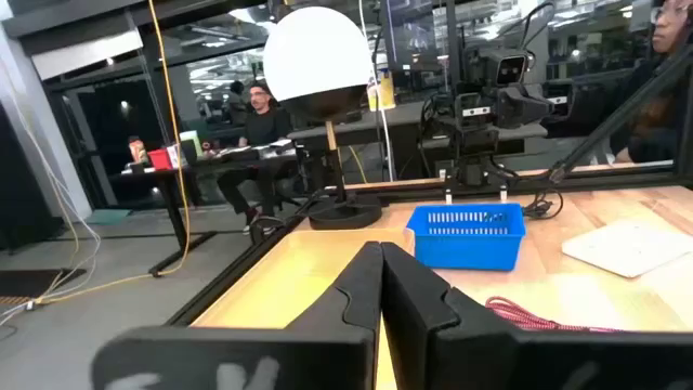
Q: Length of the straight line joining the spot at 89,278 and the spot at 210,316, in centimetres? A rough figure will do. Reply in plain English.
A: From the spot at 89,278 to the spot at 210,316 it is 323 cm.
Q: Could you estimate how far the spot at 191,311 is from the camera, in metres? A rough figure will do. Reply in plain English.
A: From the lens, the spot at 191,311 is about 0.44 m away.
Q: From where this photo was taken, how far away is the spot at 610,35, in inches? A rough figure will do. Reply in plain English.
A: Relative to the camera, the spot at 610,35 sits at a depth of 125 in.
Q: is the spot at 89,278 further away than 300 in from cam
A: no
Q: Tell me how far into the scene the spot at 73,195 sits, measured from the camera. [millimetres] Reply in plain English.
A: The spot at 73,195 sits 4313 mm from the camera.
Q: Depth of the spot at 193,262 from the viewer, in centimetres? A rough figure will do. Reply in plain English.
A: Relative to the camera, the spot at 193,262 sits at a depth of 281 cm.
